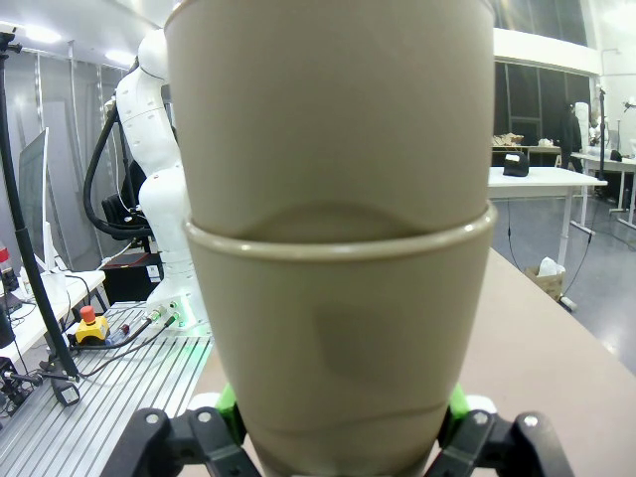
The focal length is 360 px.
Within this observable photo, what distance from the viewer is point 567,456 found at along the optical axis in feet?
0.851

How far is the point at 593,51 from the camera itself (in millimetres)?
4649

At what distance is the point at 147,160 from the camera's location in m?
0.749

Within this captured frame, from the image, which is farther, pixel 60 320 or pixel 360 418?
pixel 60 320

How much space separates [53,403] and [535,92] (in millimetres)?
7606

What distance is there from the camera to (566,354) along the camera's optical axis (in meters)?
0.408

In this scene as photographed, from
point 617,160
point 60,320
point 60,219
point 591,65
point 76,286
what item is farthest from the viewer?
point 591,65

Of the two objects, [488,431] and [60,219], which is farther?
[60,219]

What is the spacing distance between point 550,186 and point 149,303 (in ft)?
6.321

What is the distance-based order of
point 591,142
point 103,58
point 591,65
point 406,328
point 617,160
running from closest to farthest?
point 406,328 → point 103,58 → point 617,160 → point 591,142 → point 591,65

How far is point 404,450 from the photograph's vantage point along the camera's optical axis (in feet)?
0.282

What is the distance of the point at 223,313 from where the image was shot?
73 mm

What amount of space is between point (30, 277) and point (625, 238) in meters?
4.703

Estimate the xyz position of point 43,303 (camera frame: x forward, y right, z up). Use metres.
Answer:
(0.471, -0.467, -0.089)

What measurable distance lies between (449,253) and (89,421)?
74.4 cm

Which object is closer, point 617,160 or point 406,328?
point 406,328

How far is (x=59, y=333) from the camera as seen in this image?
0.497 m

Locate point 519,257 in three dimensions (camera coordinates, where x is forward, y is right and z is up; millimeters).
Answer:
(2757, 1739, -62)

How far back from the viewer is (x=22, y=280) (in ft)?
3.128

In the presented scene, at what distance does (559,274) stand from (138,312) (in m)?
2.339

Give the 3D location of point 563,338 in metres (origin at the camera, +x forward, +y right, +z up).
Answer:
(0.444, 0.376, -0.134)

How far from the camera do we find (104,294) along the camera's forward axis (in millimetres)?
2214

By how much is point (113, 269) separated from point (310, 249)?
2448mm
